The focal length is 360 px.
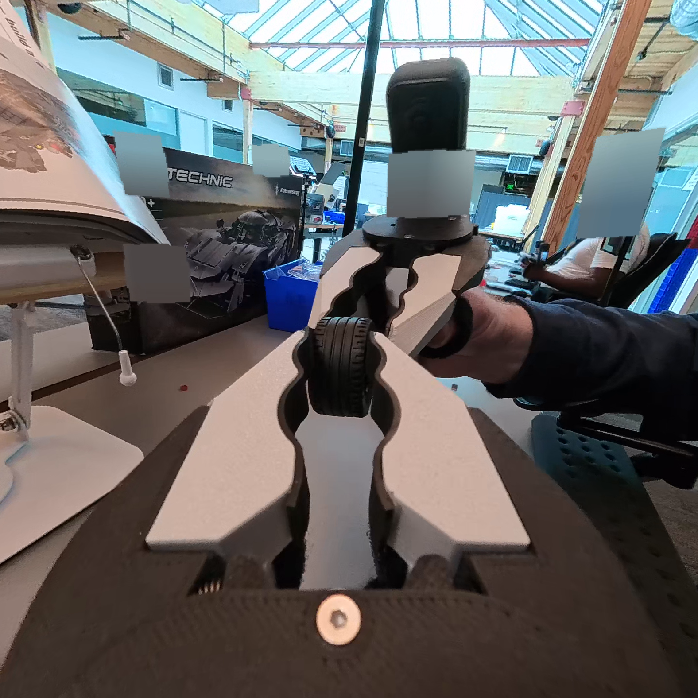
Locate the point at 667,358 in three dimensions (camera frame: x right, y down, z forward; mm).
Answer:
(273, 10, 313)

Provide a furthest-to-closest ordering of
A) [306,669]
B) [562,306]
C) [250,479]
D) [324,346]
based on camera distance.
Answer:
[562,306] > [324,346] > [250,479] > [306,669]

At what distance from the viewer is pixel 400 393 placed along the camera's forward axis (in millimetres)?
99

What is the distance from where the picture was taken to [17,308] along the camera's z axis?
0.240m

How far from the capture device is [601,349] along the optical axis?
299 mm

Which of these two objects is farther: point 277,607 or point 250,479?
point 250,479

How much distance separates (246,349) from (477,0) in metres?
6.460

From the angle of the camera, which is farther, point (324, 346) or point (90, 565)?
point (324, 346)

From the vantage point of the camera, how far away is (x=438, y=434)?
0.084m

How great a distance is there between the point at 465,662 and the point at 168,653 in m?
0.038

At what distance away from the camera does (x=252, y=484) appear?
2.79 inches

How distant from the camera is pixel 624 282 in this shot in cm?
175.2

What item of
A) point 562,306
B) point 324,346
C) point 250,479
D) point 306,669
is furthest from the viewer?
point 562,306

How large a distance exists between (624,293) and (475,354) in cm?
194.7

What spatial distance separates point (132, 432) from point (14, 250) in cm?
19.4

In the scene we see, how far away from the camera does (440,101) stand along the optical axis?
20.6 centimetres

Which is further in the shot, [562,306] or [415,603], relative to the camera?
[562,306]

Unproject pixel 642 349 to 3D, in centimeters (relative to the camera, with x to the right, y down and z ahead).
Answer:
(25.1, 0.3, 31.1)

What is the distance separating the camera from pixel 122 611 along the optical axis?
0.050m

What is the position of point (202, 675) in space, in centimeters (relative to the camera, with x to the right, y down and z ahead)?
(-1.8, 4.1, 4.1)

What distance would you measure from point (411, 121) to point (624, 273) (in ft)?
6.488

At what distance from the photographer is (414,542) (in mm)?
65

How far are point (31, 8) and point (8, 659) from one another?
7.911 m
